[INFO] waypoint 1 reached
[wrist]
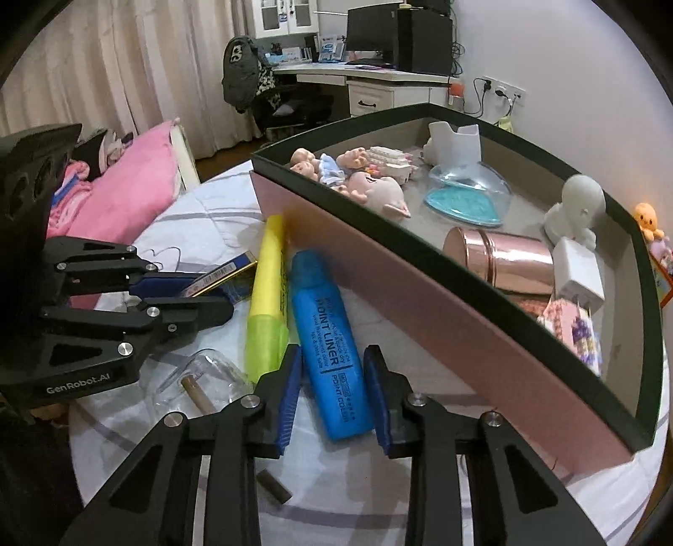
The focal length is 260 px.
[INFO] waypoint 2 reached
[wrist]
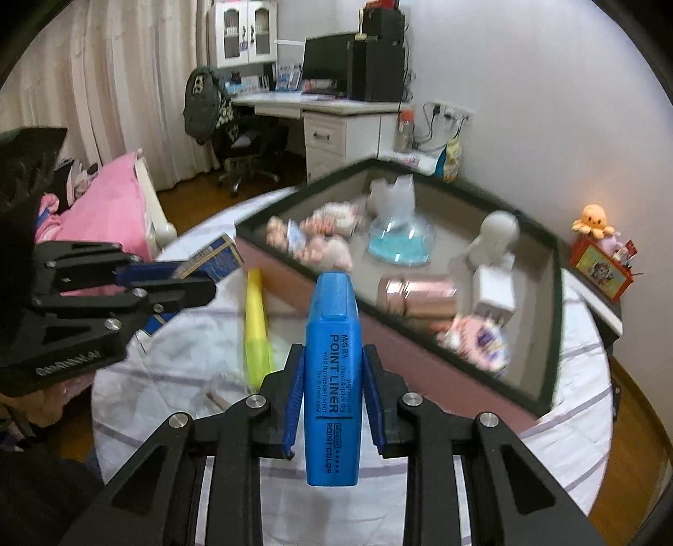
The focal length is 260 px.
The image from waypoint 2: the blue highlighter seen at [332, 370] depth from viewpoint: 10.4 centimetres.
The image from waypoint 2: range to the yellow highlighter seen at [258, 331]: 17.8 centimetres.
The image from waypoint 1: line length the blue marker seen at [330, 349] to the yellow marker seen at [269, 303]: 3.6 centimetres.
